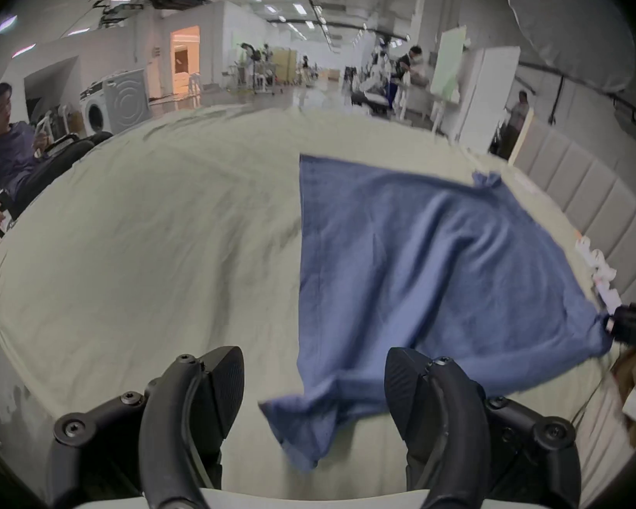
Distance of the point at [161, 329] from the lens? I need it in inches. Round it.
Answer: 6 in, roughly.
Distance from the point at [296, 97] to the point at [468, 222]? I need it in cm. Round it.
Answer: I get 508 cm.
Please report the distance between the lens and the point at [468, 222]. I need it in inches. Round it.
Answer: 13 in or so.
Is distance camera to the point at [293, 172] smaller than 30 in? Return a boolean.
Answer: True
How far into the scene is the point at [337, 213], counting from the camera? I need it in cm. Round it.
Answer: About 30 cm.
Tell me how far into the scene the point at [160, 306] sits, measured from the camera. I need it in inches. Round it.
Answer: Around 7 in.
